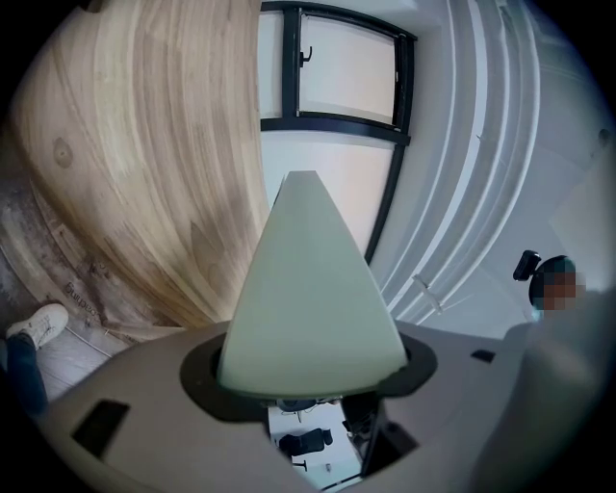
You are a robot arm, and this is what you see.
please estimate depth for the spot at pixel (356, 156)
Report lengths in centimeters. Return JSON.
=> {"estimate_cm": 92.0}
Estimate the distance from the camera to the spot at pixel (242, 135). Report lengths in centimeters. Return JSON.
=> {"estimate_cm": 29.3}
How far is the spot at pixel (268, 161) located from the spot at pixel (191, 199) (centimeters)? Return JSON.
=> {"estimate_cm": 89.6}
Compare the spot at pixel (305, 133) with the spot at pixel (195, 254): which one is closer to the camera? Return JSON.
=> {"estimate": "spot at pixel (195, 254)"}
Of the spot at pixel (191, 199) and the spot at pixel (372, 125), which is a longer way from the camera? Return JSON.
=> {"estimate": "spot at pixel (372, 125)"}
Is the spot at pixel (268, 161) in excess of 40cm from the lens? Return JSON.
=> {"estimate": true}
